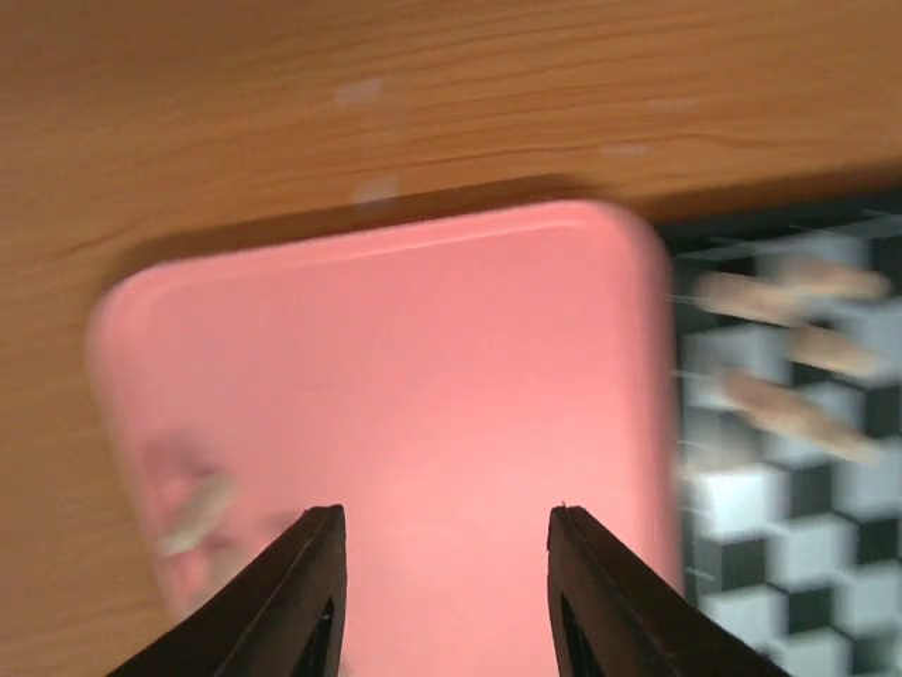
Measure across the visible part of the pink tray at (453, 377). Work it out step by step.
Physical span ≈ 23.1 cm
Edges: (135, 501), (669, 421)
Apparent span = √((669 − 135)² + (501 − 421)²) = 540 px
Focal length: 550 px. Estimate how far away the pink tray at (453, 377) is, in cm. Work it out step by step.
Depth = focal length × physical span / apparent span = 550 × 23.1 / 540 = 23.5 cm
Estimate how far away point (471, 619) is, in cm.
25.6
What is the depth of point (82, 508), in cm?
23.4
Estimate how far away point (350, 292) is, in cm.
21.6
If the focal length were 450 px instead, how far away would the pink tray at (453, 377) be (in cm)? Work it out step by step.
Depth = focal length × physical span / apparent span = 450 × 23.1 / 540 = 19.2 cm
